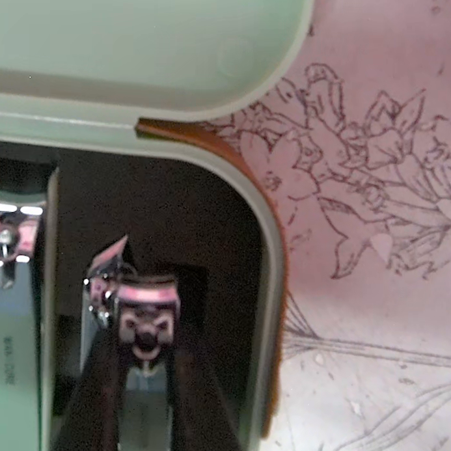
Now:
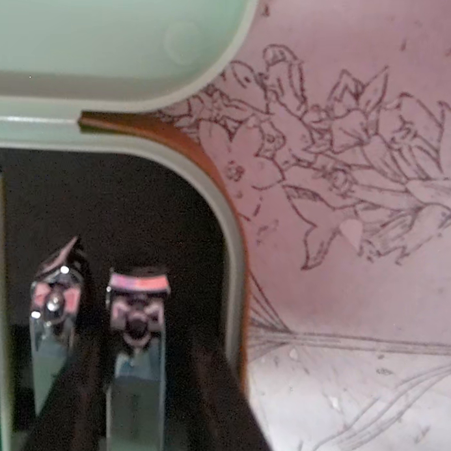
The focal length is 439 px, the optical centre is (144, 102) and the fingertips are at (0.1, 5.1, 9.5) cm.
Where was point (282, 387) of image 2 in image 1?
[306, 390]
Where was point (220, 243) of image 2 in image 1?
[260, 249]
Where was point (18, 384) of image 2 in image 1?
[59, 372]
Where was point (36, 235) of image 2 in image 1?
[87, 232]
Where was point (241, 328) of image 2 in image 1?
[277, 332]
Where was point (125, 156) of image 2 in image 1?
[177, 162]
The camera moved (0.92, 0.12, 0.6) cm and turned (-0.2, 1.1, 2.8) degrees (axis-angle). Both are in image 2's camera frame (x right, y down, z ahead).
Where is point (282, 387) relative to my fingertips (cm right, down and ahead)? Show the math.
Same point in image 1: (306, 390)
Lens distortion: small
With the camera's turn undone = (306, 390) rotated by (0.2, -1.1, -2.8) degrees = (310, 378)
Shift in x = 310 - 282 = 28 px
Pixels from centre = 310 - 144 = 166 px
Depth = (focal length · move right - pixels from centre · move ahead) / shift = (439 · 0.92 - 166 · 0.6) / 28 = (403.88 - 99.6) / 28 = 304.28 / 28 = 10.9 cm
Right of the camera ≈ 3.4 cm
Down from the camera ≈ 6.6 cm
From the fingertips = (right, down, depth) - fingertips = (3.4, 6.6, 10.9) - (0.1, 5.1, 9.5) = (3.3, 1.5, 1.4) cm
Between the fingers? no
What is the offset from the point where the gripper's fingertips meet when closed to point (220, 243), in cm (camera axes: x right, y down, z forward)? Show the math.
Same point in image 1: (260, 249)
Lens distortion: small
With the camera's turn undone = (260, 249) rotated by (0.2, -1.1, -2.8) degrees = (258, 241)
Shift in x = 258 - 220 = 38 px
Pixels from centre = 258 - 144 = 114 px
Depth = (focal length · move right - pixels from centre · move ahead) / shift = (439 · 0.92 - 114 · 0.6) / 38 = (403.88 - 68.4) / 38 = 335.48 / 38 = 8.8 cm
Right of the camera ≈ 1.5 cm
Down from the camera ≈ 2.6 cm
From the fingertips = (right, down, depth) - fingertips = (1.5, 2.6, 8.8) - (0.1, 5.1, 9.5) = (1.4, -2.5, -0.7) cm
Between the fingers? no
